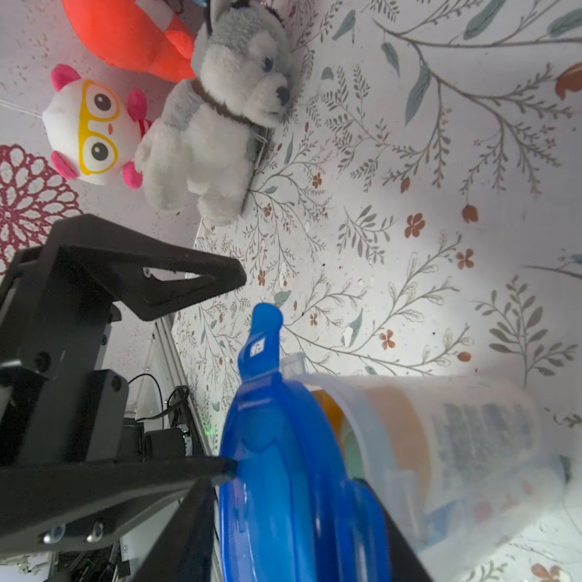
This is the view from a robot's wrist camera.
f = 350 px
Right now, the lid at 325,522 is 0.8 inches from the gripper tips.
